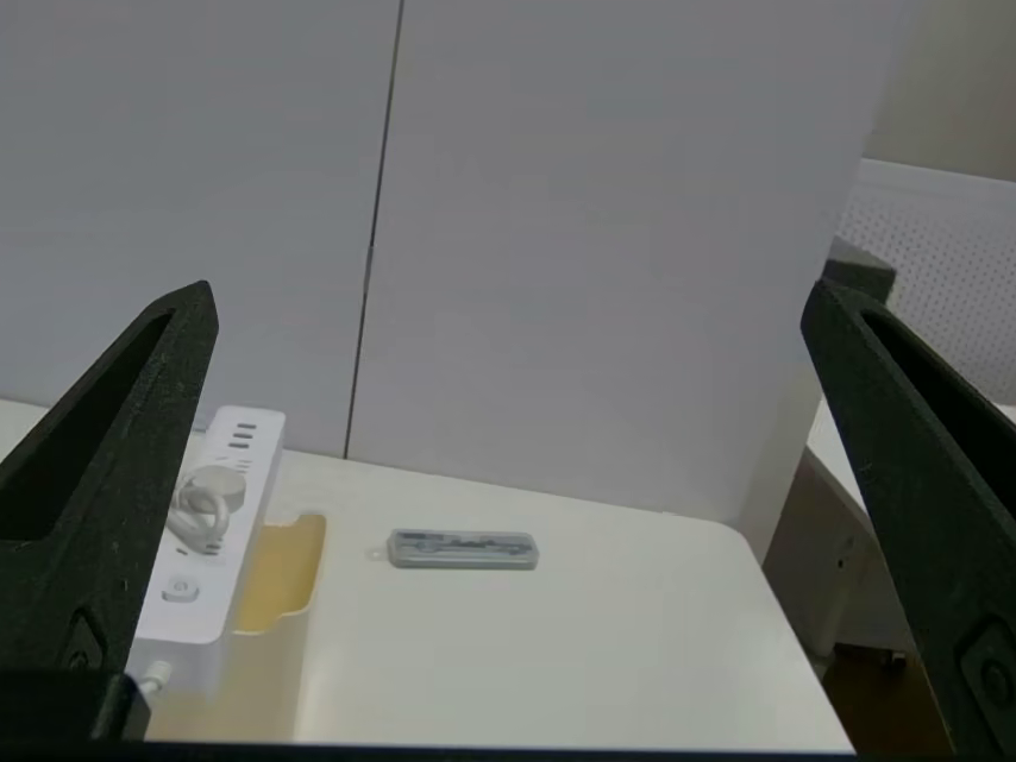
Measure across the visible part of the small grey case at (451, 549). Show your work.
True size ≈ 12.9 cm
Edge pixels: (388, 548), (536, 551)
Size in the image = √((536 - 388)² + (551 - 548)²) = 148 px
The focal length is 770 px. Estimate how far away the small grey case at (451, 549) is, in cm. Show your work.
Depth = focal length × true size / size in the image = 770 × 12.9 / 148 = 67.1 cm
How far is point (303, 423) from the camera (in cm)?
77.9
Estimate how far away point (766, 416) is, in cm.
73.1
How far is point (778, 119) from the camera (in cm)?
63.2
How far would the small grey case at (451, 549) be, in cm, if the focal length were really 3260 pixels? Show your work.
Depth = focal length × true size / size in the image = 3260 × 12.9 / 148 = 284.1 cm
